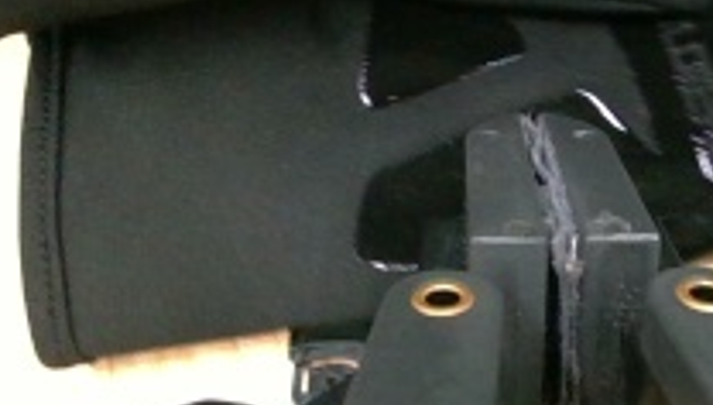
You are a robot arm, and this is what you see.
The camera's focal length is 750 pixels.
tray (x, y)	Not in frame.
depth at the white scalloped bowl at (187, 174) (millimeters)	Not in view.
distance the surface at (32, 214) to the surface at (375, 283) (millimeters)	52
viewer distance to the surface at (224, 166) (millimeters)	115
